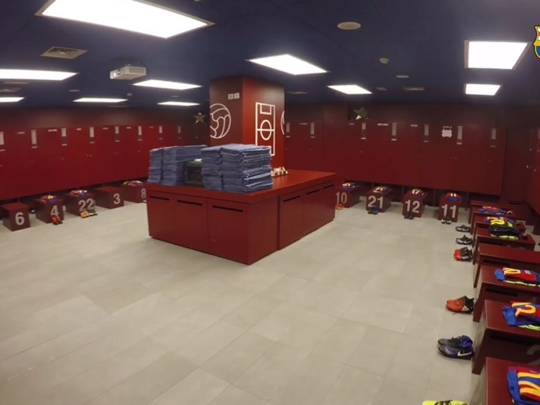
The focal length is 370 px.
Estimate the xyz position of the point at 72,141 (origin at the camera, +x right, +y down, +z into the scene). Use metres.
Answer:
(-5.03, -1.56, 9.40)

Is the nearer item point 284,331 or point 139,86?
point 284,331

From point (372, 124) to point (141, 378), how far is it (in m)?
8.45

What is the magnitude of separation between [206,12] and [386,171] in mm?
7944

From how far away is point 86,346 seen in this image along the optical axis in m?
3.25

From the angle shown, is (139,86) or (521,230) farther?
(139,86)

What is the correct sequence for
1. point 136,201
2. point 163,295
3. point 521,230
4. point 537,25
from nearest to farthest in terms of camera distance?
1. point 537,25
2. point 163,295
3. point 521,230
4. point 136,201

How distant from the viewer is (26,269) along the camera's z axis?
5069mm

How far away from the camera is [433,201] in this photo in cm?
944

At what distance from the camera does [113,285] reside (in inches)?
176

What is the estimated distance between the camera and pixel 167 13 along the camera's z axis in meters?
2.65

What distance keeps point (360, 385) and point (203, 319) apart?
1.63 metres

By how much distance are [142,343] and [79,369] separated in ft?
1.75

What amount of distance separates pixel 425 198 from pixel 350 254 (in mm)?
4758

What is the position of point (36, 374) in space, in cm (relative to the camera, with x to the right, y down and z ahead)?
(-184, 135, 289)

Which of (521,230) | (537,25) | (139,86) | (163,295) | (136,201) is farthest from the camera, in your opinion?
(136,201)

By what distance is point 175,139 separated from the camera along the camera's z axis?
1209 cm

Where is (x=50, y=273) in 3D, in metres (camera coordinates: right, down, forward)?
(-2.92, 0.95, 4.90)

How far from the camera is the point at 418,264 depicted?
5239 millimetres

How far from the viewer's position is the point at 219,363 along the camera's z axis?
303 cm

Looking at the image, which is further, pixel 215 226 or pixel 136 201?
pixel 136 201

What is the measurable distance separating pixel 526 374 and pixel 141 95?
7.92m

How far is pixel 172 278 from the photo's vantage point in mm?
4656
